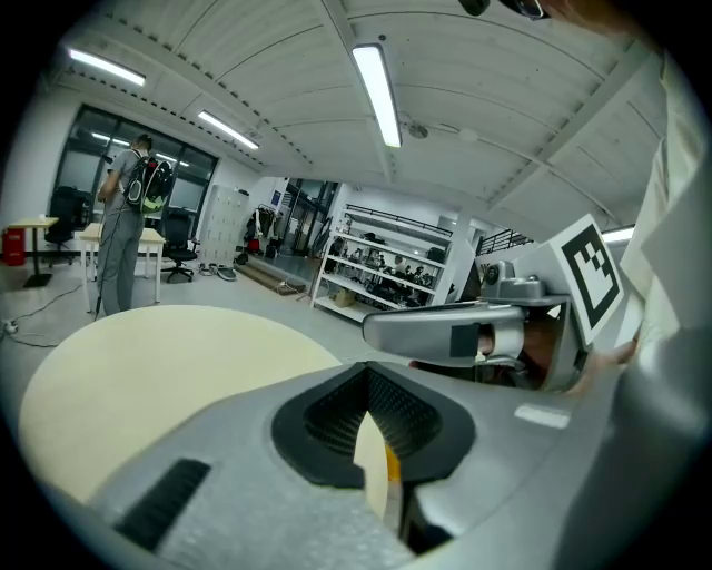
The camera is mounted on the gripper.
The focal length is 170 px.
pixel x=409, y=166 camera range = 253 cm.
pixel x=476, y=180/pixel x=359, y=282 farther from lens = Pixel x=359, y=282.
pixel x=362, y=293 depth estimate = 276 cm.
